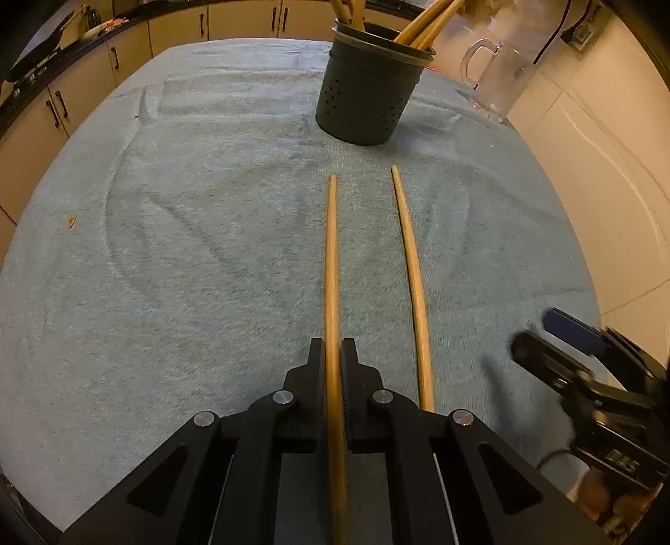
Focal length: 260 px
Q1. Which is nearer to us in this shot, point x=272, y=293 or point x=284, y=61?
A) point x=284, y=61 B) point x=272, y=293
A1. B)

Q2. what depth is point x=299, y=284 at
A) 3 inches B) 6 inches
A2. B)

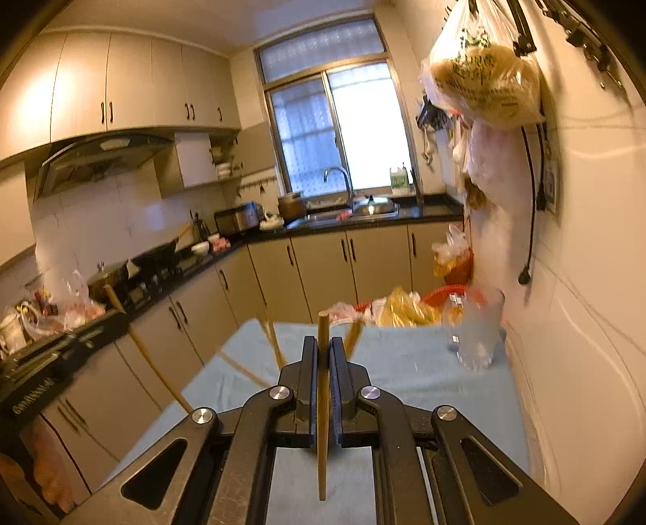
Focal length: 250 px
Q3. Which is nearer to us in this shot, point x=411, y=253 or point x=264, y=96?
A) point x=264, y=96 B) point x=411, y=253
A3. B)

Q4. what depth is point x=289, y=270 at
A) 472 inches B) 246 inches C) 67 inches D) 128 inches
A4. C)

